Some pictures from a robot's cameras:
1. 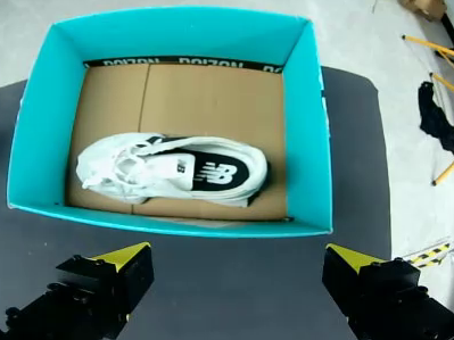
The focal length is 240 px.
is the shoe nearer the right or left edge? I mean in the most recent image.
left
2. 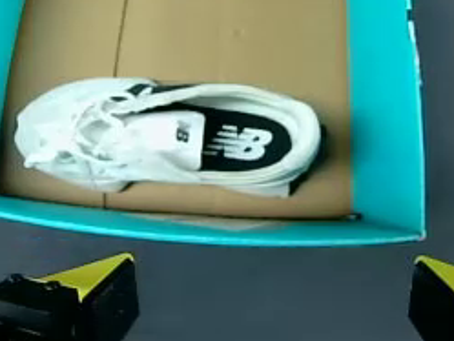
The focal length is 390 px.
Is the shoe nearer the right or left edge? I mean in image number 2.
left
